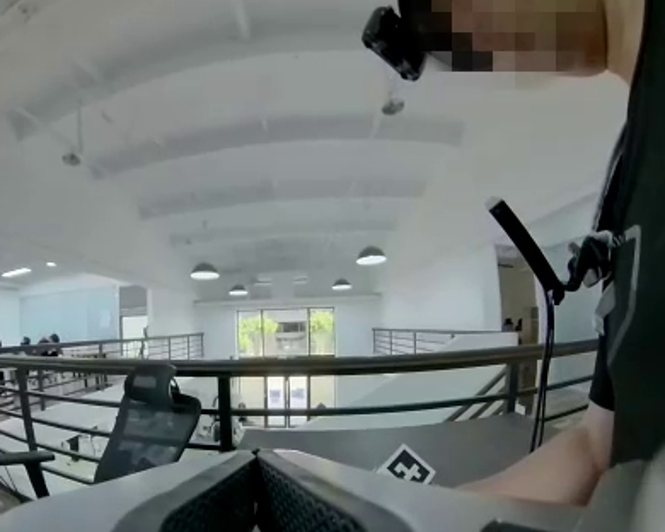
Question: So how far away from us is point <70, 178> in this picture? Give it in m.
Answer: 2.637

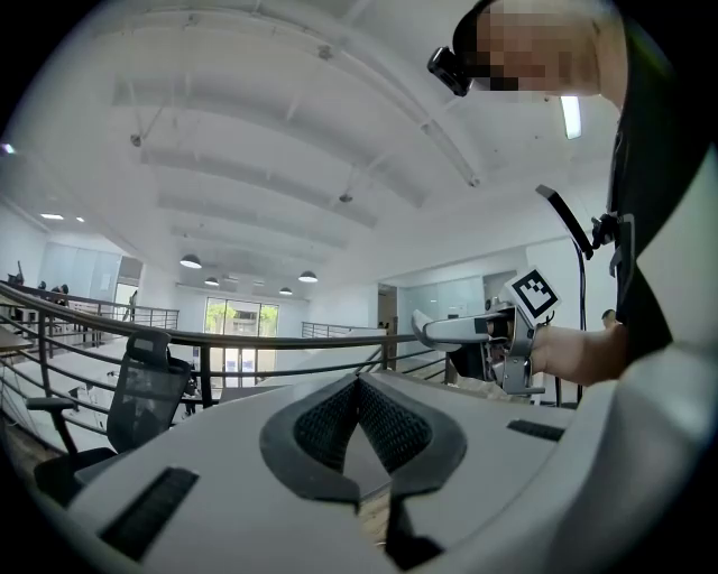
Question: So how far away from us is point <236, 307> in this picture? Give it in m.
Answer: 6.300

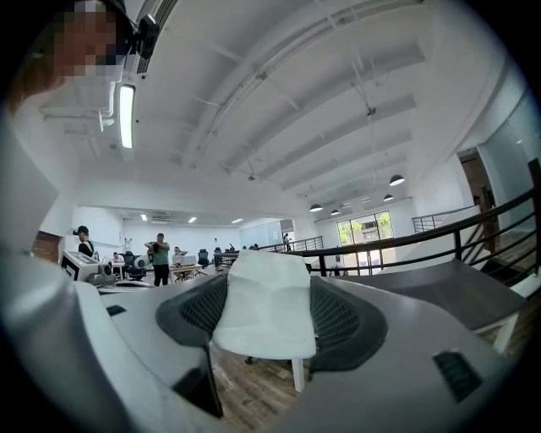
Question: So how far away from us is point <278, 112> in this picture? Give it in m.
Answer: 2.399

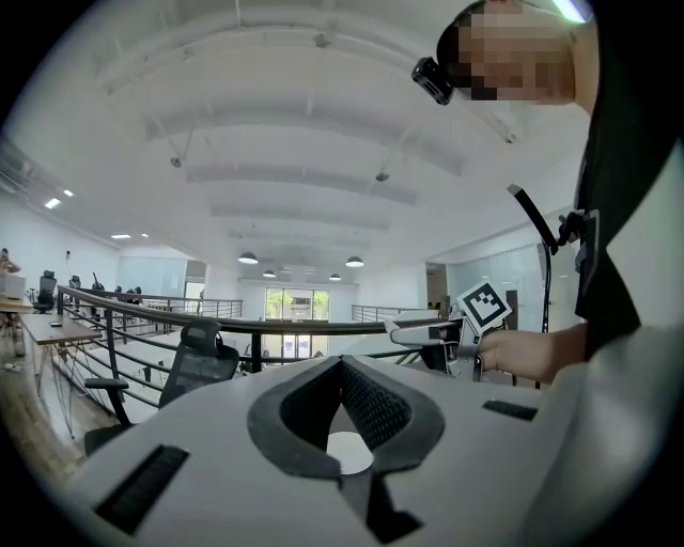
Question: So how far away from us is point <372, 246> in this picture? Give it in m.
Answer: 6.608

